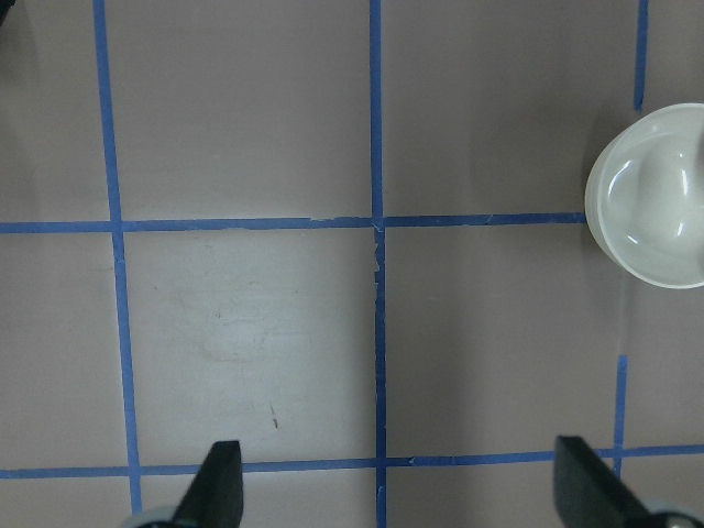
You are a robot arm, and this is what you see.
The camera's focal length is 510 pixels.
> Estimate the distance from the fingertips to the bowl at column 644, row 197.
The gap is 16.7 inches.
